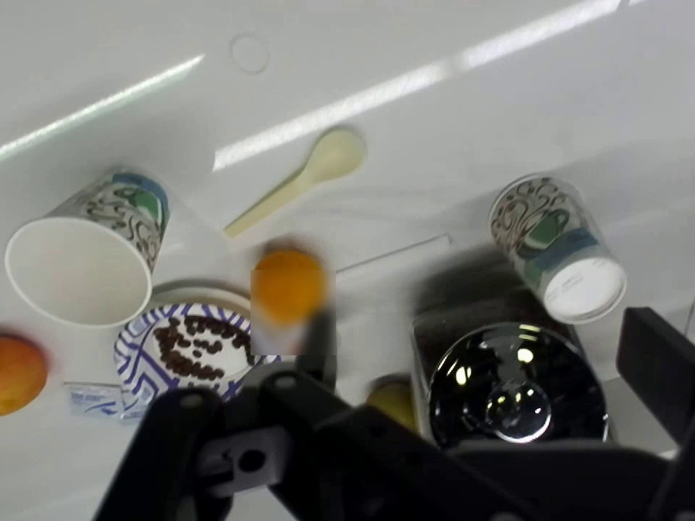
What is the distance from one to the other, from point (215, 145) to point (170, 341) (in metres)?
0.21

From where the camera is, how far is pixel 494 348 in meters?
0.39

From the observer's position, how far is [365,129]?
422 millimetres

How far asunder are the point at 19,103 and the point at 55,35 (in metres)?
0.06

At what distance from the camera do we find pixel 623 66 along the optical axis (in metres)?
0.40

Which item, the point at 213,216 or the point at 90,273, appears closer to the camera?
the point at 90,273

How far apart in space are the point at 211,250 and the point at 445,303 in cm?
22.7

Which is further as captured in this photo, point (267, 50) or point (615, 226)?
point (615, 226)

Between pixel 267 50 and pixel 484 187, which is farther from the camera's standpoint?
pixel 484 187

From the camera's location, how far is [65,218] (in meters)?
0.34

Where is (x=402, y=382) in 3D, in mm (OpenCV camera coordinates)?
(60, 133, 574)

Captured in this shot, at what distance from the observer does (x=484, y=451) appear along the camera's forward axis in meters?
0.09

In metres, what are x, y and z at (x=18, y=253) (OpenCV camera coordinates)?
(-0.209, -0.004, 0.354)

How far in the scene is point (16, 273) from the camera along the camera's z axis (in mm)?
358

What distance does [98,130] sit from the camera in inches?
16.60

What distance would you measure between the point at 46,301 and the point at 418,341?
0.28m

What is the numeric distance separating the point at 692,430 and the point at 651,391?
54 millimetres

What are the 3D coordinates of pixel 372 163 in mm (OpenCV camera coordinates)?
(21, -80, 438)

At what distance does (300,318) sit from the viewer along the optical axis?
45.3cm

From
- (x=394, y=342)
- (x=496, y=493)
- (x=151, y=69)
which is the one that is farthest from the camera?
(x=394, y=342)

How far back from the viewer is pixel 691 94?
16.12 inches

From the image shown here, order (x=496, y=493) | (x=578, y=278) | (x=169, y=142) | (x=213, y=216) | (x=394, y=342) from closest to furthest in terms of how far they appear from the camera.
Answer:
(x=496, y=493), (x=578, y=278), (x=169, y=142), (x=213, y=216), (x=394, y=342)

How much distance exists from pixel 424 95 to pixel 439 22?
5.3 centimetres
